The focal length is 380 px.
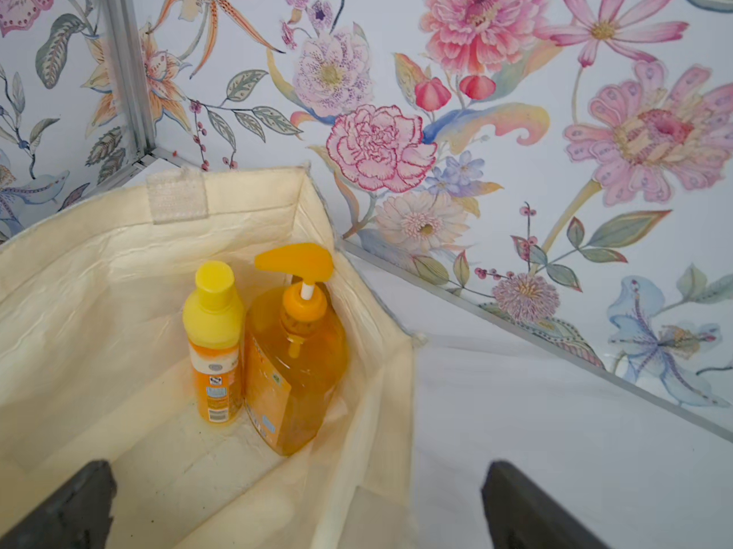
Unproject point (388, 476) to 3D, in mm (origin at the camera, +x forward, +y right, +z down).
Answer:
(211, 10, 100)

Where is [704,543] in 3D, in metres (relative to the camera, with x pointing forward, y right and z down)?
(0.526, 0.378, 0.288)

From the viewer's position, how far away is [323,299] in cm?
29.1

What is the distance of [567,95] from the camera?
460 mm

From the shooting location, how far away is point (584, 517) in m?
0.500

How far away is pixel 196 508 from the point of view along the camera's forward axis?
36.5cm

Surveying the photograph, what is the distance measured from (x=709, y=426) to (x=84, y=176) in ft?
3.409

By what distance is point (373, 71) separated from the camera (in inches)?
19.46

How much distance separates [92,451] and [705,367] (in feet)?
2.559

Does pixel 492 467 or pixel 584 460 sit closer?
pixel 492 467

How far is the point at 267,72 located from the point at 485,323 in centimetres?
48.3

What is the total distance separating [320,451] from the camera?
1.308 ft

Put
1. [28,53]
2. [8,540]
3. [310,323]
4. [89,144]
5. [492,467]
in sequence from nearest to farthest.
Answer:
1. [8,540]
2. [492,467]
3. [310,323]
4. [28,53]
5. [89,144]

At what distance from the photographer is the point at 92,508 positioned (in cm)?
7.9

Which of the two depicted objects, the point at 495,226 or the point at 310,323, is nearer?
the point at 310,323

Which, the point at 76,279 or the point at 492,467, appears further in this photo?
the point at 76,279

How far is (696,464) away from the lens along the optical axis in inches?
23.22

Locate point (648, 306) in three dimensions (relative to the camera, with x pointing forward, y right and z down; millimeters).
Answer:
(596, 369, 39)

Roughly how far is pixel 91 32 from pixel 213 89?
0.622ft

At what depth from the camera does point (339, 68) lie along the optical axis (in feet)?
1.648

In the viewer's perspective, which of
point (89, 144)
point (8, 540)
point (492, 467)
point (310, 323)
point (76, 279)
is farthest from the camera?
point (89, 144)

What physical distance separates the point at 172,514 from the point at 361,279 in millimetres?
309

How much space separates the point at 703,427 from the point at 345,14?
73.2cm
